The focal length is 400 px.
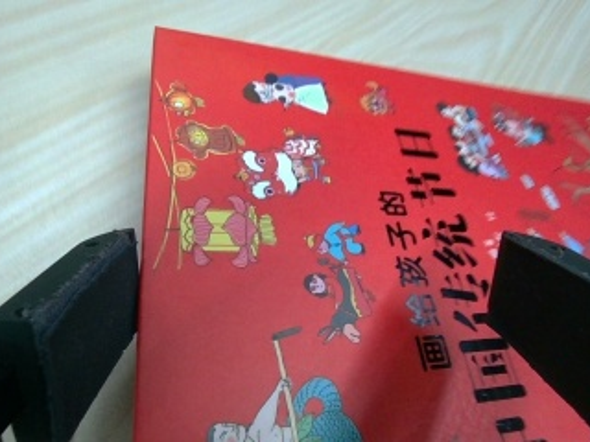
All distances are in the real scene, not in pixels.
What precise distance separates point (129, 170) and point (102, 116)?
0.025 metres

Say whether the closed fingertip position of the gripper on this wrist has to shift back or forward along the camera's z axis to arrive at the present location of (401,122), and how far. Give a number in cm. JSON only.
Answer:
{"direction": "forward", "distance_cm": 4.6}

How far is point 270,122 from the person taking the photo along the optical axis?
133mm

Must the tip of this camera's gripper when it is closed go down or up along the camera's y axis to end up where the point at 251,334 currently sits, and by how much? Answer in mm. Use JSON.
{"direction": "down", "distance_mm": 18}

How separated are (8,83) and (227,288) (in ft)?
0.366

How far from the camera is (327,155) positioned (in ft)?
0.436

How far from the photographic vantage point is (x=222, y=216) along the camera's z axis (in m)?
0.103

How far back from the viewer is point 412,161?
0.147m

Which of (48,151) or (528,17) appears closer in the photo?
(48,151)

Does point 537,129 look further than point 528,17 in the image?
No

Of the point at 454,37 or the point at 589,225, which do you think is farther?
the point at 454,37

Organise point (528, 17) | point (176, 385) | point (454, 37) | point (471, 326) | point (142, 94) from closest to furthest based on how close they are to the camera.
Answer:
point (176, 385) → point (471, 326) → point (142, 94) → point (454, 37) → point (528, 17)

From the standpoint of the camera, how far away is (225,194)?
10.8cm

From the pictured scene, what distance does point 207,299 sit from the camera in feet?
0.300

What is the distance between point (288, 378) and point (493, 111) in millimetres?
153

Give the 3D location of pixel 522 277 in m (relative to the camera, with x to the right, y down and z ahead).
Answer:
(0.049, 0.012, 0.088)

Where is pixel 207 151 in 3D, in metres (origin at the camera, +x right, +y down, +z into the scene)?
(-0.025, -0.020, 0.115)

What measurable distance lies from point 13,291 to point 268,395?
0.073 meters

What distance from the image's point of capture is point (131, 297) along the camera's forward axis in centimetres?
8.5

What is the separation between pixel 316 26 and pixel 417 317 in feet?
0.473

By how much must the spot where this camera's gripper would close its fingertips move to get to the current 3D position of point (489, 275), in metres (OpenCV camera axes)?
(0.054, 0.009, 0.011)

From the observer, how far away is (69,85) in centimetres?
13.9

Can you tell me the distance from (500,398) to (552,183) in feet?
0.353

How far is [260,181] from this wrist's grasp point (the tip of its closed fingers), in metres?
0.024

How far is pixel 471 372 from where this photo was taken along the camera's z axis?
0.330 feet

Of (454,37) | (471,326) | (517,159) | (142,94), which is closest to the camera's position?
(471,326)

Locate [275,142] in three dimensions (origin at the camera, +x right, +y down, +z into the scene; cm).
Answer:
(-0.6, -2.5, 12.8)
